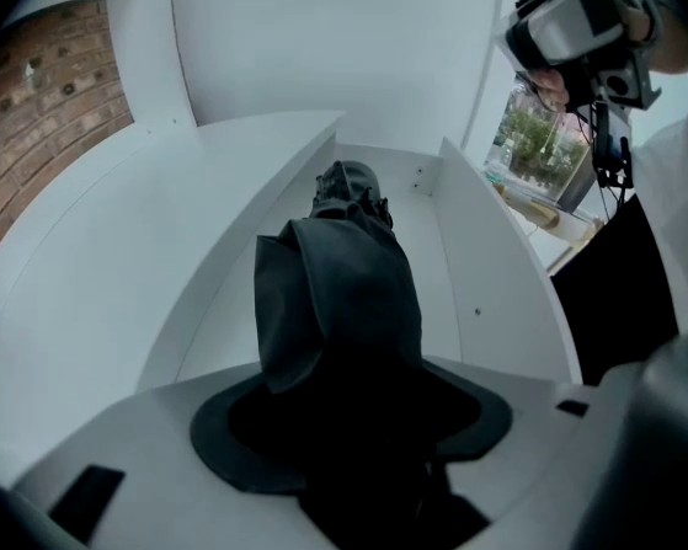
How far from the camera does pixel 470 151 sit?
0.481m

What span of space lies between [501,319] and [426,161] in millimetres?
285

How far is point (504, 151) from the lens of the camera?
48.1 cm

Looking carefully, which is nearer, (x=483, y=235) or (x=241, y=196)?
(x=241, y=196)

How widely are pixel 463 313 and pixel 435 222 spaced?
16.0 cm

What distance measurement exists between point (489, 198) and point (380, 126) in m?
0.560

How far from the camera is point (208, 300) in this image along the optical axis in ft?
0.263

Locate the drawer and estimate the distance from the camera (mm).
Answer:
(491, 289), 131 mm

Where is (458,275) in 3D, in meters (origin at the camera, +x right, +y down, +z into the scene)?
(0.131, 0.001, 0.192)

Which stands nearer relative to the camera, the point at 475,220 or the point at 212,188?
the point at 212,188

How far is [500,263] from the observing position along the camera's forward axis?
0.123 m

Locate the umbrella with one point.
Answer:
(340, 297)

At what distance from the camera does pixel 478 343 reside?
0.138 metres

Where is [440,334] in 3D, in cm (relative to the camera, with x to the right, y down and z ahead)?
(9.5, 6.0, 17.0)

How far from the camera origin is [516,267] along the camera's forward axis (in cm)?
10.4

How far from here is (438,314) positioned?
18.1cm

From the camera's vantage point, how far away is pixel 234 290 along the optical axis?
201 millimetres

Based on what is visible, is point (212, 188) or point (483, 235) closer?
point (212, 188)

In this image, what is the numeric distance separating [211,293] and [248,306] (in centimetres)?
12.1
